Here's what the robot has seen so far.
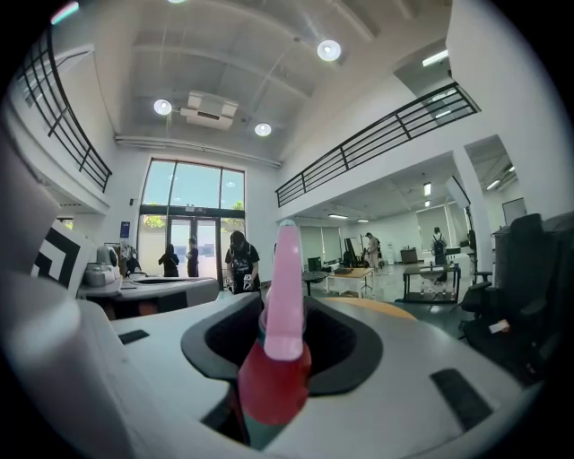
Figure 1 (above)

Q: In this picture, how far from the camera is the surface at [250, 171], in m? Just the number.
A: 4.61
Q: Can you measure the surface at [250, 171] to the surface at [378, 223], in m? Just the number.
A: 6.35
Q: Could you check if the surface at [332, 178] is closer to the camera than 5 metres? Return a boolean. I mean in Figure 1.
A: True
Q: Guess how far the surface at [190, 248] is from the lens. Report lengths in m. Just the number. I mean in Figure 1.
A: 2.93
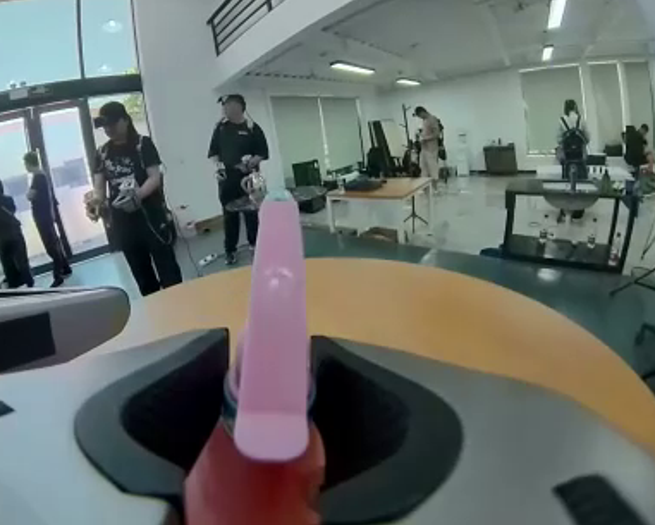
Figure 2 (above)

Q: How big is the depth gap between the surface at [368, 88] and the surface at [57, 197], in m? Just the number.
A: 3.31
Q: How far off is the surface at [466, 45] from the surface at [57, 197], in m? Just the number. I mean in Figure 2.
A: 6.46
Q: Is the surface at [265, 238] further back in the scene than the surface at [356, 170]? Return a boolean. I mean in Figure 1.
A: True
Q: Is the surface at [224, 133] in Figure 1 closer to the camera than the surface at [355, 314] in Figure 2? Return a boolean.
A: False
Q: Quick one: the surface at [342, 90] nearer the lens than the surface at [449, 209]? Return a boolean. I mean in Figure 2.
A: False
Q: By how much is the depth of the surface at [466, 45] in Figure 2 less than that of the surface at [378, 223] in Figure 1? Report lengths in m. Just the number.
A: 2.93
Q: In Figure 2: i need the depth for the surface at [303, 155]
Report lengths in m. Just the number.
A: 4.82
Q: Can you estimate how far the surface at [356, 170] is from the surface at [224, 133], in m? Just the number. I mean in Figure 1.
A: 4.42
